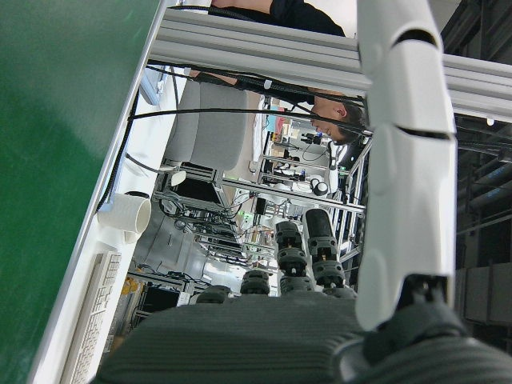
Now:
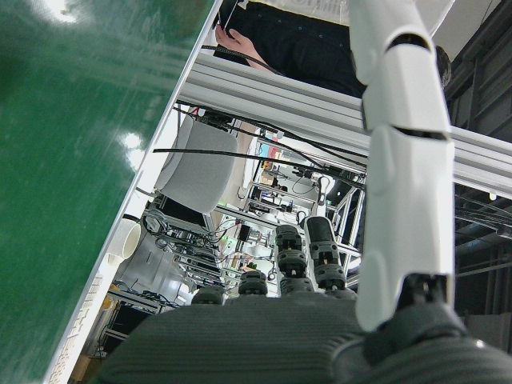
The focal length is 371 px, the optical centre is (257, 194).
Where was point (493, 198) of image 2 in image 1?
[490, 123]
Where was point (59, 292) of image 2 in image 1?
[50, 235]
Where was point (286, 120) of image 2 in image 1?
[273, 68]
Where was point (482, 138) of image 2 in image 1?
[475, 62]
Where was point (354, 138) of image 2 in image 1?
[341, 78]
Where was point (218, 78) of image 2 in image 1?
[199, 33]
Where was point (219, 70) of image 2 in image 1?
[199, 26]
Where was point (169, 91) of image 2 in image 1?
[139, 39]
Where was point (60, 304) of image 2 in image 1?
[53, 247]
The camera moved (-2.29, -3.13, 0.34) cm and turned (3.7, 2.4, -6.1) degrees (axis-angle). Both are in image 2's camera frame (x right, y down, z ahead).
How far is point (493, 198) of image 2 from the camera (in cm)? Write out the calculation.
Match in image 1: (490, 123)
Lens distortion: small
With the camera's turn undone = (490, 123) rotated by (-3.7, -2.4, 6.1) degrees = (472, 172)
Disparity in y = 172 - 198 = -26 px
Pixels from centre = 172 - 194 = -22 px
Depth = (focal length × move down - pixels from centre × move ahead) / disparity = (371 × (-3.13) - (-22) × 0.34) / (-26) = (-1161.23 - (-7.48)) / (-26) = -1153.75 / (-26) = 44.4 cm
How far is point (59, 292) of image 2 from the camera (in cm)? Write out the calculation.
Match in image 1: (50, 235)
Lens distortion: small
With the camera's turn undone = (50, 235) rotated by (-3.7, -2.4, 6.1) degrees = (23, 237)
Disparity in y = 237 - 292 = -55 px
Pixels from centre = 237 - 194 = 43 px
Depth = (focal length × move down - pixels from centre × move ahead) / disparity = (371 × (-3.13) - 43 × 0.34) / (-55) = (-1161.23 - 14.62) / (-55) = -1175.85 / (-55) = 21.4 cm
